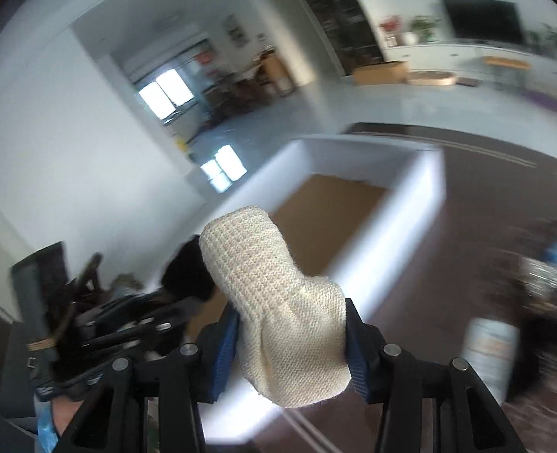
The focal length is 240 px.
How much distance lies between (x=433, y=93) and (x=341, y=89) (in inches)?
59.06

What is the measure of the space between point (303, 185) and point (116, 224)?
5.601 ft

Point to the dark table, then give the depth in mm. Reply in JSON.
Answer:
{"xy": [478, 193], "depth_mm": 299}

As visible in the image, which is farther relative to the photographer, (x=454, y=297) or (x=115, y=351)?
(x=454, y=297)

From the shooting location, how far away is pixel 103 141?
1.410 m

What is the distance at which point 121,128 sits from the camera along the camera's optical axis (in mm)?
1502

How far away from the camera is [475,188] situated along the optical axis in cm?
31.0

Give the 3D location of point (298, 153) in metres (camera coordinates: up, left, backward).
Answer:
(0.161, -0.043, -0.507)

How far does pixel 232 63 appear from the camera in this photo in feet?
12.257

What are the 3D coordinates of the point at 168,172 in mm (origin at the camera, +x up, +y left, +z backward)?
(476, 939, -1874)

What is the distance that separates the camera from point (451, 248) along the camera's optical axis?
0.273m

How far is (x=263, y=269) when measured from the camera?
0.104 m

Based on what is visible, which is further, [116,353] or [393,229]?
[393,229]

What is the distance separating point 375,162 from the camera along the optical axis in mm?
381

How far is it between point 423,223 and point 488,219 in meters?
0.114

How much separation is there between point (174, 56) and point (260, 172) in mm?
4553

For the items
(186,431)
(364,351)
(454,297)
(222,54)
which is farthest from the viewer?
(222,54)

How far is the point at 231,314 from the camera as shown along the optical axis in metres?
0.101
